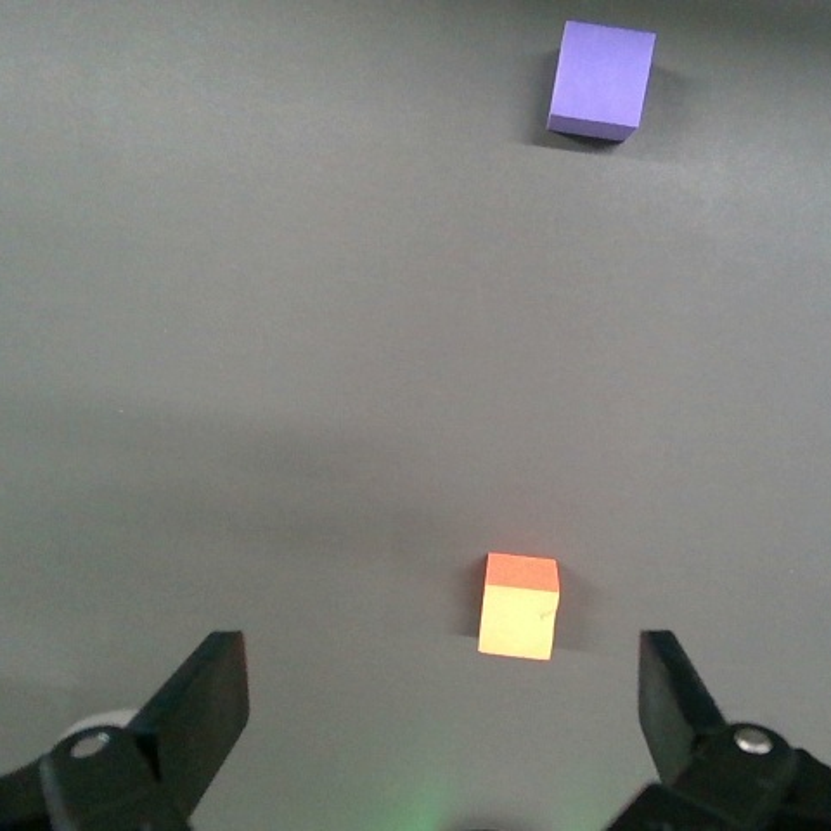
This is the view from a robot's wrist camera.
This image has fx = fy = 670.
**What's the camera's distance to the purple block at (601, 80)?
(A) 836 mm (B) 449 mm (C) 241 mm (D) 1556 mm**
B

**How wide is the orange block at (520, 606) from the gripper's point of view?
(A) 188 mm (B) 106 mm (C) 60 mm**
C

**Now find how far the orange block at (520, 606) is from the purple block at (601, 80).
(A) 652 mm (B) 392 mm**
B

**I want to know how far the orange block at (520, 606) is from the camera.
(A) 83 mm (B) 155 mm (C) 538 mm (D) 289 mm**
C

